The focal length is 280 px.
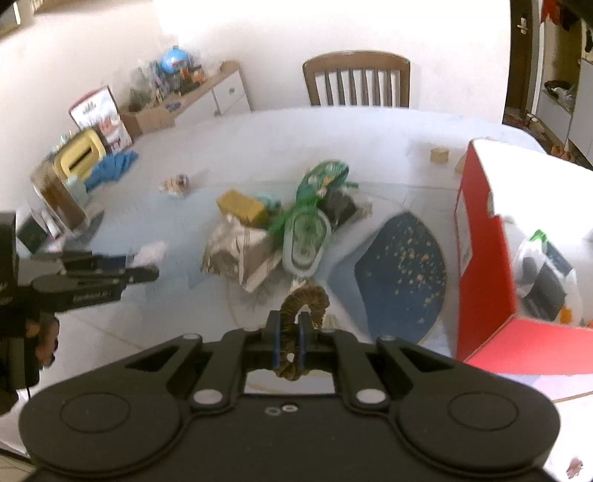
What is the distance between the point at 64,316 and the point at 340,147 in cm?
55.4

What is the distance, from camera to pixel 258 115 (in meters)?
0.623

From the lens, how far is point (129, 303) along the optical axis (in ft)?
1.055

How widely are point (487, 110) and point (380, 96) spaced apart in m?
0.552

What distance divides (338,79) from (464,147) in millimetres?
842

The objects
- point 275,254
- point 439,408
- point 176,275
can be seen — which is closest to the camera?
point 439,408

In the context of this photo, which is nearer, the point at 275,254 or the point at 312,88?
the point at 275,254

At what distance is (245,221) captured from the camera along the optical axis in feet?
1.107

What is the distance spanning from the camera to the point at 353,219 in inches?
13.34

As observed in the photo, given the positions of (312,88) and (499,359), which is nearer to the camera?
(499,359)

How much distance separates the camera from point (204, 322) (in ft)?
0.937

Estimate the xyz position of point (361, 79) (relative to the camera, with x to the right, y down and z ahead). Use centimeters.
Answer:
(30.5, -76.1, 100.2)

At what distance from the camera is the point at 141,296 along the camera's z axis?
0.325 metres

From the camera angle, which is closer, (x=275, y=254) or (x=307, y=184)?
(x=275, y=254)

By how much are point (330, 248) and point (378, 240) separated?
57mm

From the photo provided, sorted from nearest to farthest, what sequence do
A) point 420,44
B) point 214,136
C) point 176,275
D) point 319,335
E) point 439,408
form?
point 439,408, point 319,335, point 176,275, point 214,136, point 420,44

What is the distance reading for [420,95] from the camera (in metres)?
1.015

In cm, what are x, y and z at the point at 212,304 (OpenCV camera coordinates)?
(-8.9, 5.6, 29.8)

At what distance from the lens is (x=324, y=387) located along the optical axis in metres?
0.220

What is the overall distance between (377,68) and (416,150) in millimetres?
783

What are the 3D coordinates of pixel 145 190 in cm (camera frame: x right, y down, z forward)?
(-30.2, -13.3, 50.7)

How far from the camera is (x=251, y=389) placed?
22.9cm

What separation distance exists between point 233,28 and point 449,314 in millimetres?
1363
